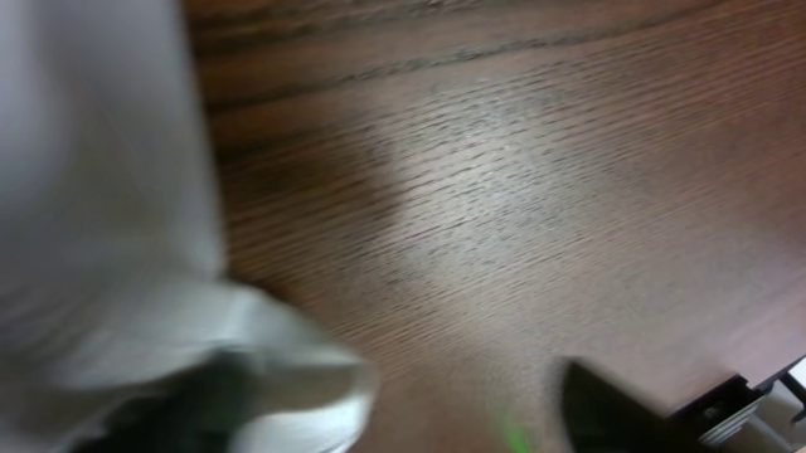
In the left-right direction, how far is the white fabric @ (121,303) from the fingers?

Close to 5.7 centimeters to the left.

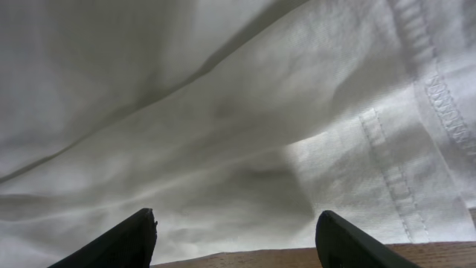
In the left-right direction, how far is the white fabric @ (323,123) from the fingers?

Close to 4.1 centimeters to the right.

